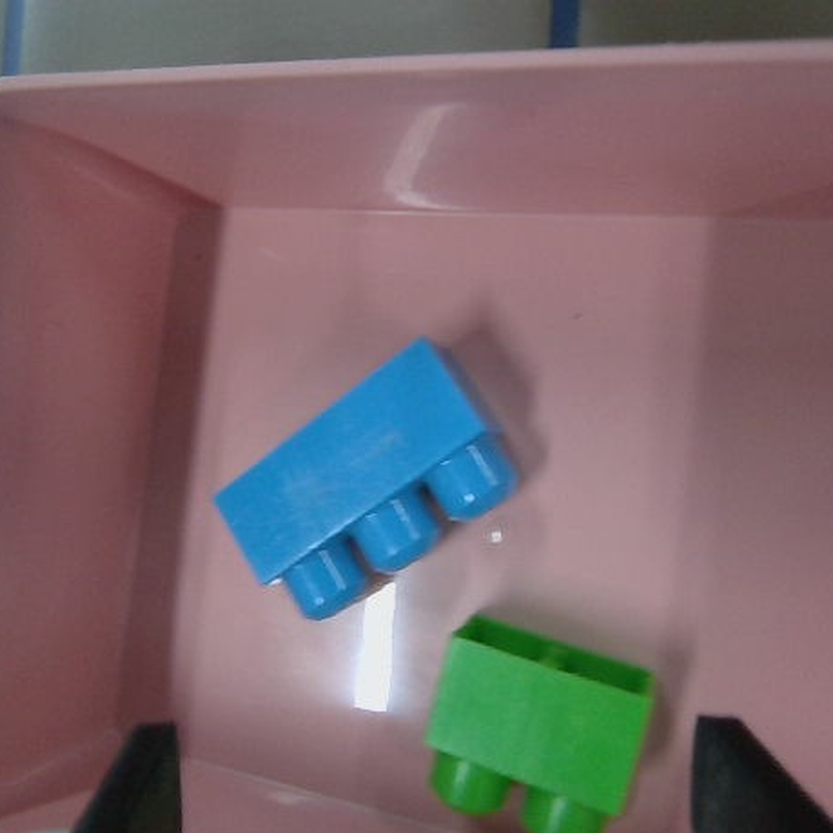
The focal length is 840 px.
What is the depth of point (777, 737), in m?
0.270
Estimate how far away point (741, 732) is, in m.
0.137
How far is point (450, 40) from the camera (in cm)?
31.4
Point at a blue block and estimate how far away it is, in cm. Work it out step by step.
Pixel: (407, 436)
Opposite edges: (254, 573), (478, 406)
Apparent size = sqrt((478 - 254)**2 + (573 - 406)**2) = 279 px
Real size ~ 9.7 cm
Depth = focal length * real size / apparent size = 840 * 9.7 / 279 = 29.2 cm
